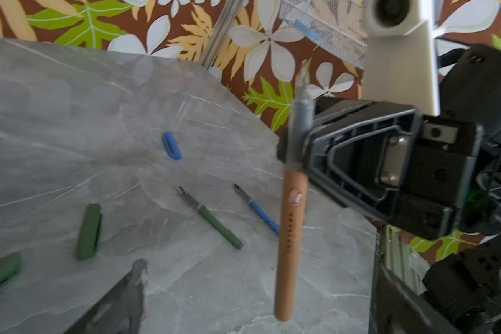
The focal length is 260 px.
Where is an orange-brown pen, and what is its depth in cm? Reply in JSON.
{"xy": [302, 105], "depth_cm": 11.4}
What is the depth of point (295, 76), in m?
0.762
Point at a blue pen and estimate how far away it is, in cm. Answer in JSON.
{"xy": [249, 199], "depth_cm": 45.7}
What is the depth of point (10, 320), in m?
0.196
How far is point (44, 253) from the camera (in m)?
0.237
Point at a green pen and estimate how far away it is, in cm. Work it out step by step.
Position in the image: (190, 199)
Edge pixels: (179, 189), (242, 247)
Apparent size = sqrt((242 - 179)^2 + (247 - 189)^2) = 86 px
Physical size ≈ 12.1 cm
Depth = focal length * physical size / apparent size = 260 * 12.1 / 86 = 36.6 cm
